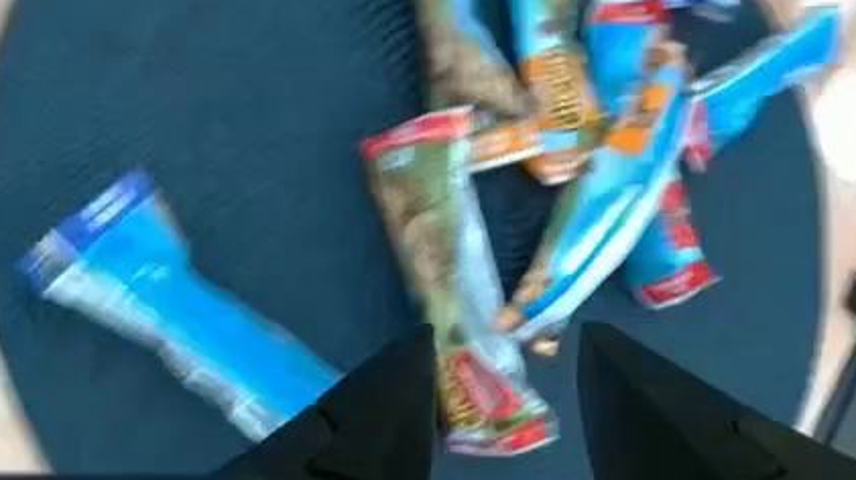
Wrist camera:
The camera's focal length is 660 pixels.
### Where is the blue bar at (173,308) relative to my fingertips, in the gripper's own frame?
Move 0.10 m to the left, 0.03 m down and 0.09 m forward.

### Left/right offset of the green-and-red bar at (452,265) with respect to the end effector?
My estimate is 0.01 m to the left.

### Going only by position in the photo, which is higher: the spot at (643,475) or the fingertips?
The fingertips are higher in the photo.

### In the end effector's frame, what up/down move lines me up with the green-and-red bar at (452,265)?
Go 0.04 m down.

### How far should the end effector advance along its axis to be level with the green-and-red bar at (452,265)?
That'd be 0.13 m.

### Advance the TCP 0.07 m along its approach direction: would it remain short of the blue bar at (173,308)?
yes

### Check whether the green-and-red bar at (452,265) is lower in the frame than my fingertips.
No.

